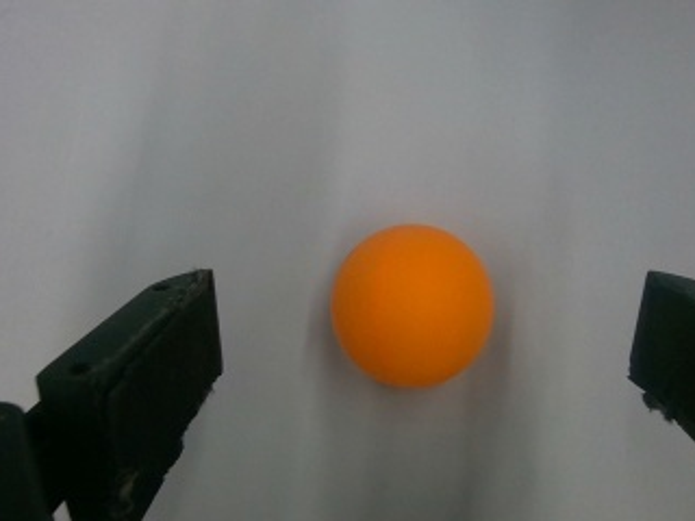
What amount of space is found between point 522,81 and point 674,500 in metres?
0.130

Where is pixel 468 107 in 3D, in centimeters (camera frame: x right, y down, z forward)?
(3.9, -4.9, 14.8)

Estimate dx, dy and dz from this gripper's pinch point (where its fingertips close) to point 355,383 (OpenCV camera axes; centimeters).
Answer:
(-1.6, 2.8, 2.6)

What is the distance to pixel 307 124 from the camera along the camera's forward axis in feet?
0.507

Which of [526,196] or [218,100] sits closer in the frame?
[526,196]

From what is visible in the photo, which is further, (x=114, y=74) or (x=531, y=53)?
(x=114, y=74)

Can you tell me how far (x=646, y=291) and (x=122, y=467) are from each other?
0.090 metres

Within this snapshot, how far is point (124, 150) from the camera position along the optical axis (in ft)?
0.533

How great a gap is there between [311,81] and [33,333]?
0.392 feet

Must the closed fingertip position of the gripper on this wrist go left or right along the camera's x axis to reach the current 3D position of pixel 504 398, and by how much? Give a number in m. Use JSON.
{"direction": "right", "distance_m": 0.026}

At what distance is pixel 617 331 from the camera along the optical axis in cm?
13.0

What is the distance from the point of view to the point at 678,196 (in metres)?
0.133

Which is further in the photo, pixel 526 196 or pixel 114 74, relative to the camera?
pixel 114 74

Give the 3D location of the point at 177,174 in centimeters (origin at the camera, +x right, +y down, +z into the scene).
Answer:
(-5.5, -2.8, 15.8)

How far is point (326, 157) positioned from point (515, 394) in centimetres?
9.2

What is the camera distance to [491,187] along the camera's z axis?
14.2 centimetres

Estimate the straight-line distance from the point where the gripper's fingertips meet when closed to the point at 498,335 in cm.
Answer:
3.7

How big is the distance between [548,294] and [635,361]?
1.89 inches

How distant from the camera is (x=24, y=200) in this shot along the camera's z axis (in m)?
0.164

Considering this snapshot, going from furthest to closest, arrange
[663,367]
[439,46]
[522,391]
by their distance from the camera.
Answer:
[439,46], [522,391], [663,367]

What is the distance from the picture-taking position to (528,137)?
143mm

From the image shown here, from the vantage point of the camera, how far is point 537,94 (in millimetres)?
145

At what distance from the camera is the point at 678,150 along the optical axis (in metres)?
0.136

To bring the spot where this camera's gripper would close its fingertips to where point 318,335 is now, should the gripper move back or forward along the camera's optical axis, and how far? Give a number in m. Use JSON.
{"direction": "forward", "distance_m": 0.030}

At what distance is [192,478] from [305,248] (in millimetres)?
75

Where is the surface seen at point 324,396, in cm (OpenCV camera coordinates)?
(-0.6, 4.0, 13.9)

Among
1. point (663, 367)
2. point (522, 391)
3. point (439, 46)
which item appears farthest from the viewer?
point (439, 46)
